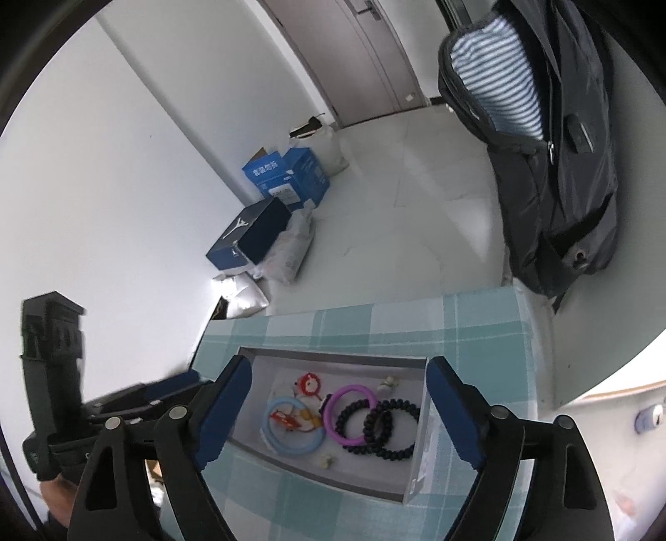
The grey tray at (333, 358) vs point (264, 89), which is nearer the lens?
The grey tray at (333, 358).

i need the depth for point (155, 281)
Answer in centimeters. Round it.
Roughly 84 cm.

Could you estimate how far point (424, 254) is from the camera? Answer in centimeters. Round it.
Roughly 84 cm.

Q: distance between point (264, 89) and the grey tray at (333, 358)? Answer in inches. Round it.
Roughly 75 in.

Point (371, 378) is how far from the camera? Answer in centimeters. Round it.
Roughly 22 cm.

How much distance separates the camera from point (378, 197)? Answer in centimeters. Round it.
Roughly 114 cm.

